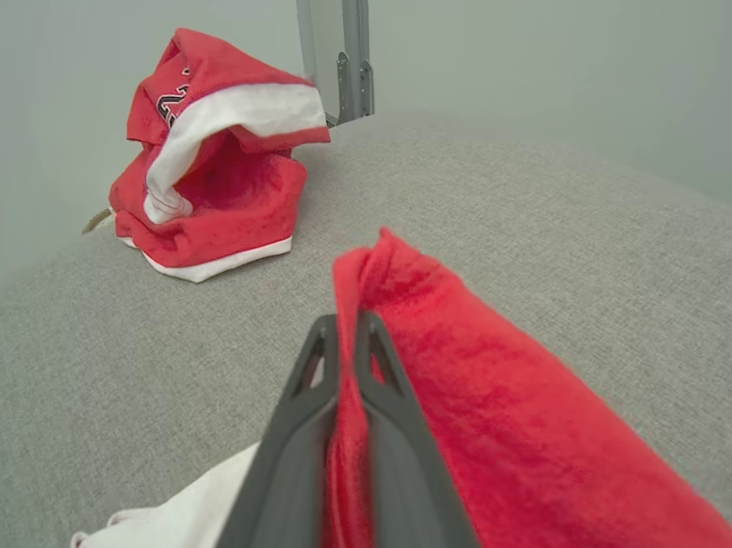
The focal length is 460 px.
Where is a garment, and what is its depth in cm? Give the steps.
Location: (206, 191)
Endpoints: (174, 276), (253, 58)
Size in the image = sqrt((253 - 174)^2 + (276 - 58)^2) = 232 px
Physical size: about 14.6 cm
Distance = focal length * physical size / size in the image = 460 * 14.6 / 232 = 28.9 cm
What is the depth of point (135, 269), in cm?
30.8
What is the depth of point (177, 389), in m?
0.23
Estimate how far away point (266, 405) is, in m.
0.22
